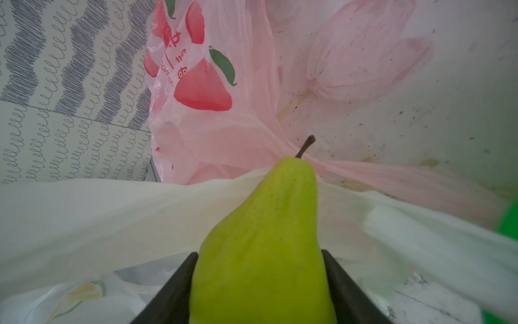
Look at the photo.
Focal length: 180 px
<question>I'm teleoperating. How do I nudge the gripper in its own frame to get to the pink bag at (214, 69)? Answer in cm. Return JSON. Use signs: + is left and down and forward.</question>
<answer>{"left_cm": 3.9, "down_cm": -8.2, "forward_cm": 11.5}</answer>
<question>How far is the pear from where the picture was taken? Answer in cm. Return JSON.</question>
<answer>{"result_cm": 6.5}</answer>
